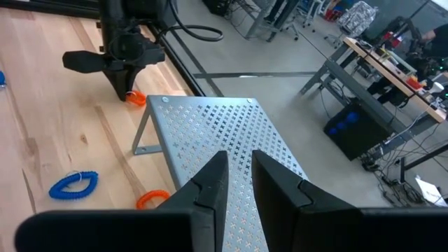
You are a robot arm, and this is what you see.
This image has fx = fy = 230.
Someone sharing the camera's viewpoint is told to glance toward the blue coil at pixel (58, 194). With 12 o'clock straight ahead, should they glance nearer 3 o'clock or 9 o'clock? 9 o'clock
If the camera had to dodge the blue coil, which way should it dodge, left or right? right
